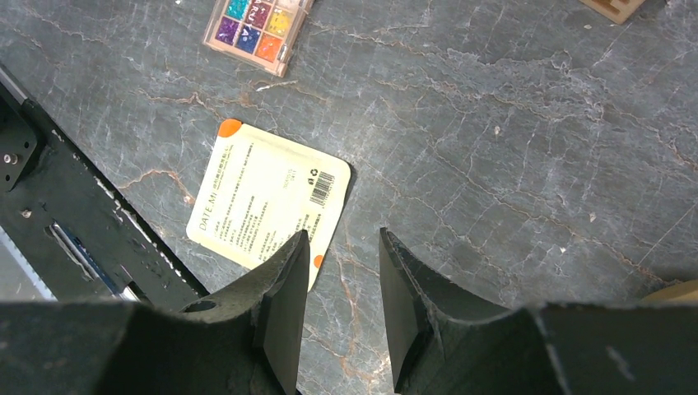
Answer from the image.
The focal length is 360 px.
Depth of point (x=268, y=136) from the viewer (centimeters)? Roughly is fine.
26 cm
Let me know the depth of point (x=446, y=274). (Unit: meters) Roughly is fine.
0.23 m
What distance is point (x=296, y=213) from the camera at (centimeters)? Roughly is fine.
25 cm
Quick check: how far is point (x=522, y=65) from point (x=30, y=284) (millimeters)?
461 mm
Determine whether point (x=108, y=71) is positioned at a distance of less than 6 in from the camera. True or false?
False
